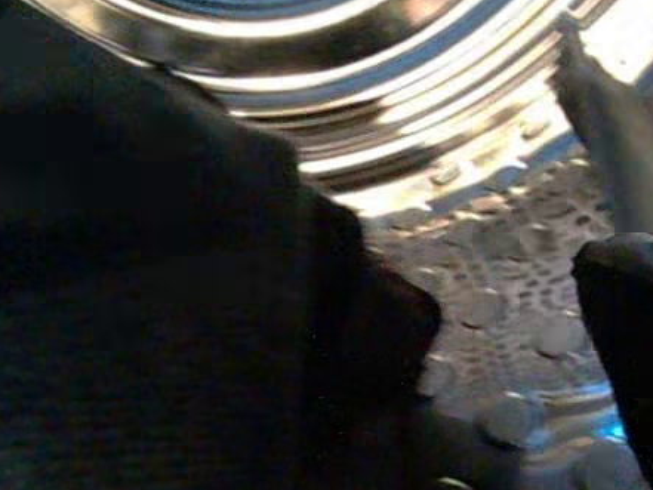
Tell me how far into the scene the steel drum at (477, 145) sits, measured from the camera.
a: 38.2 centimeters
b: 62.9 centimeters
a
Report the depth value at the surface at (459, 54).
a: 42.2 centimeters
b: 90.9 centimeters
a
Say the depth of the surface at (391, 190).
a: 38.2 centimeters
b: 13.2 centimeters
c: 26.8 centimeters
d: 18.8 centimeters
a
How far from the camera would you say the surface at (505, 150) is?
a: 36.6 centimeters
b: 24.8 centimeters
a
